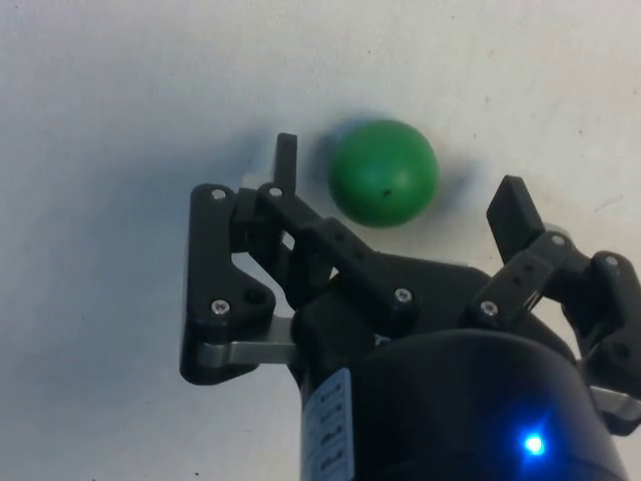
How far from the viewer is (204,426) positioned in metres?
0.375

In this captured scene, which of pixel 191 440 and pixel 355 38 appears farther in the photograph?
pixel 191 440

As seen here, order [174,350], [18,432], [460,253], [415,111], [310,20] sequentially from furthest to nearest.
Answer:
1. [18,432]
2. [174,350]
3. [460,253]
4. [415,111]
5. [310,20]

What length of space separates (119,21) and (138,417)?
0.771 ft

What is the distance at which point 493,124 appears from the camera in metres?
0.255

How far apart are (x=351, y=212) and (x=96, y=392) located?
205 millimetres

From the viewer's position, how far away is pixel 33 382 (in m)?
0.347

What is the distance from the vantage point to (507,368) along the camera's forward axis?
11.9 cm

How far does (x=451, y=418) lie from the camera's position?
110 mm

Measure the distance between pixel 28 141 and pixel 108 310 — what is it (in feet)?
0.318

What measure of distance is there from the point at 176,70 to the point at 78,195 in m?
0.077

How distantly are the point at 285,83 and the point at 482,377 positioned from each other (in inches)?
6.38

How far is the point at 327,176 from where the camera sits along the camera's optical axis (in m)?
0.269

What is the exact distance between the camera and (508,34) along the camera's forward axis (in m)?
0.233

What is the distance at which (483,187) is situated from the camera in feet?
0.898

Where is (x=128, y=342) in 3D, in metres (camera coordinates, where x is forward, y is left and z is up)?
(0.330, 0.104, -0.049)

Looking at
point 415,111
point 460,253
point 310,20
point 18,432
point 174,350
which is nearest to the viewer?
point 310,20

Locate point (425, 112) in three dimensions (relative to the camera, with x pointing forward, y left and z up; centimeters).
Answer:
(25.1, -4.2, 5.7)

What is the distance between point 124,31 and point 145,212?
0.268ft

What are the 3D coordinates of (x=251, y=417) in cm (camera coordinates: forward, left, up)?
(37.1, 4.3, -10.1)

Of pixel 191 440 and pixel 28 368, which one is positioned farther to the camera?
pixel 191 440

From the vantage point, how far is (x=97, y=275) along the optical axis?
11.84 inches

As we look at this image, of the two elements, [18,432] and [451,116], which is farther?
[18,432]
